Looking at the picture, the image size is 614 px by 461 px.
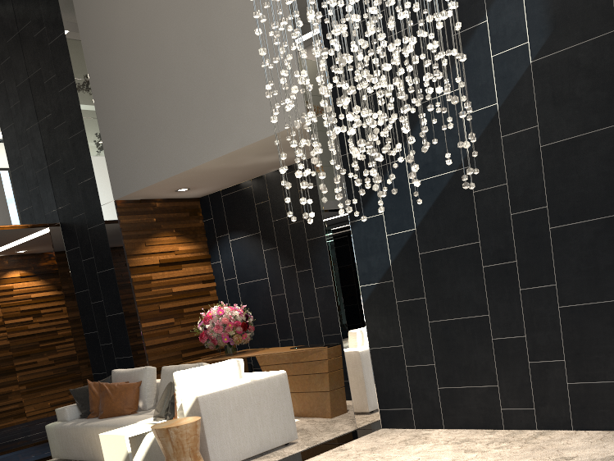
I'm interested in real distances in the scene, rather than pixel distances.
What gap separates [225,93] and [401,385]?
332 cm

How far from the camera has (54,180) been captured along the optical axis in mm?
9687

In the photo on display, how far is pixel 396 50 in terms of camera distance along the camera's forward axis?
5.26 m

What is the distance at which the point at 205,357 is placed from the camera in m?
9.26

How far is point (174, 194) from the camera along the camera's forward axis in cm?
916

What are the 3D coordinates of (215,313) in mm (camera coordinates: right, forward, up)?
(-1099, 8467, -979)

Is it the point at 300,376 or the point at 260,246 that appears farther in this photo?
the point at 260,246

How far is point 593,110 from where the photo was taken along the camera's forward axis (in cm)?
496

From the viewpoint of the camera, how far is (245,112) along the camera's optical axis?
23.5 feet

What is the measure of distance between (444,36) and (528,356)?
7.97 feet

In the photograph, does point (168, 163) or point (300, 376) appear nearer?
point (300, 376)

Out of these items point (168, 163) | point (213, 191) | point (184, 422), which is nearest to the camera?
point (184, 422)

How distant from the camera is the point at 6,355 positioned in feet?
38.1

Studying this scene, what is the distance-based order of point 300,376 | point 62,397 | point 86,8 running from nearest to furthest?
point 300,376
point 86,8
point 62,397

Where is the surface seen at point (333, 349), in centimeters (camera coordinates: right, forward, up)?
(28, 737, -123)

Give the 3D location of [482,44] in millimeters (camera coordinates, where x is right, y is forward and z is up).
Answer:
(1241, 5494, 1266)

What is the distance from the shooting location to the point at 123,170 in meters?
8.61

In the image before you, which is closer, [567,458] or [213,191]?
[567,458]

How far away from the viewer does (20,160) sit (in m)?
9.51

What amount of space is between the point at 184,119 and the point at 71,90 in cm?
219

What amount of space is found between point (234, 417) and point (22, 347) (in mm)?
7490

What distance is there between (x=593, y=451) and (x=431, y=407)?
5.45 ft

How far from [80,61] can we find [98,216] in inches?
69.5
